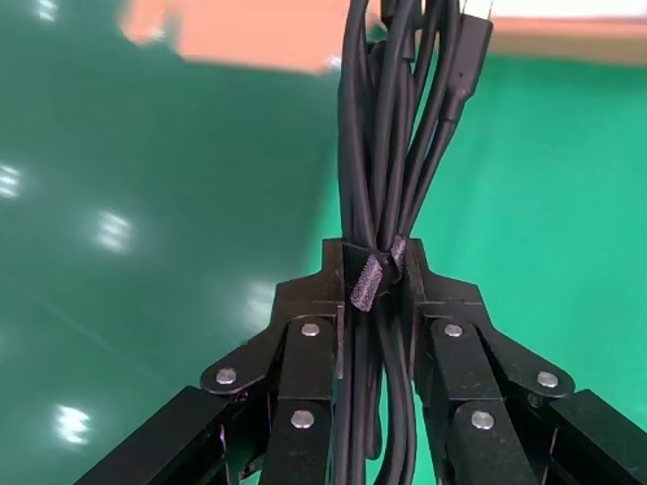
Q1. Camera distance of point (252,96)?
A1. 42.3 centimeters

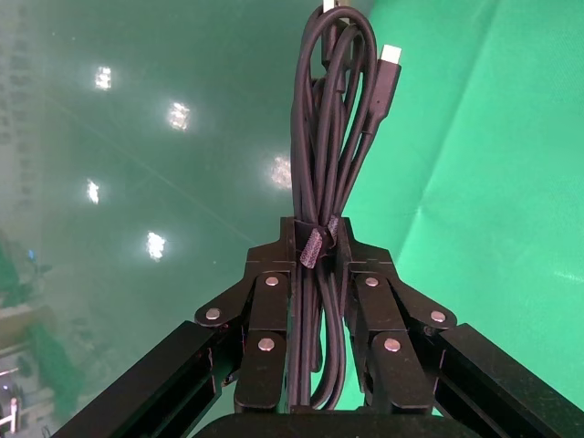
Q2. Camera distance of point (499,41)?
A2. 30.6 centimeters

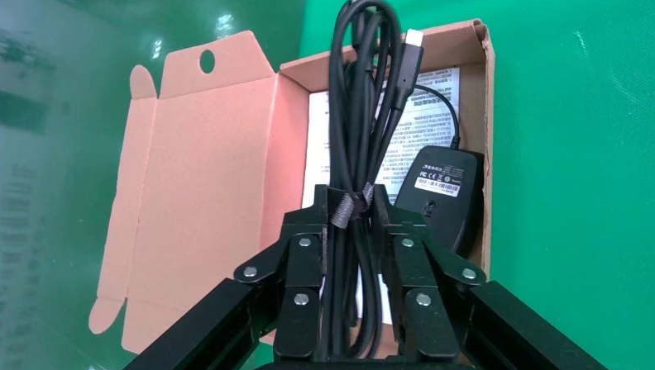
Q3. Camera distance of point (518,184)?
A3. 24.2 centimeters

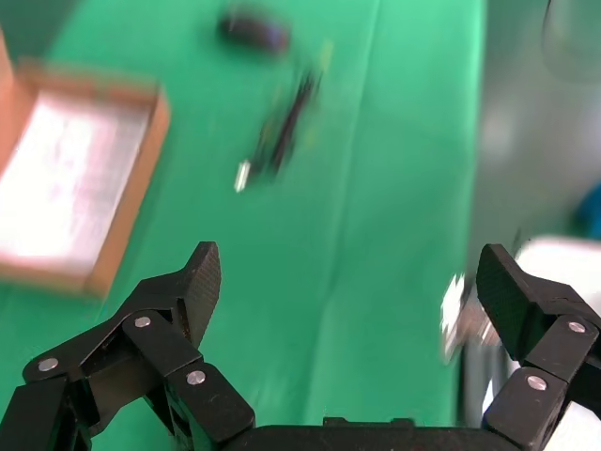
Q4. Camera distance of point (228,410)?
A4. 7.9 centimeters

